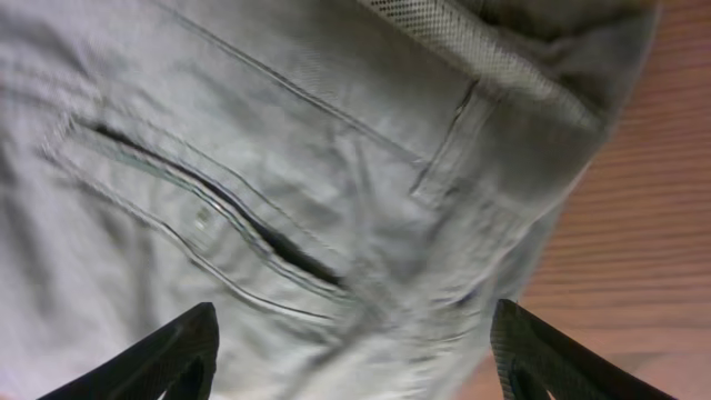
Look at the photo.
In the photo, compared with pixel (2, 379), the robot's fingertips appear higher.
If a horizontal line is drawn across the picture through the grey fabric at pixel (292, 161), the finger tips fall below it.
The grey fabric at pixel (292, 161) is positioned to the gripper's left.
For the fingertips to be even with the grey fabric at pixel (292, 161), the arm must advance 9 cm.
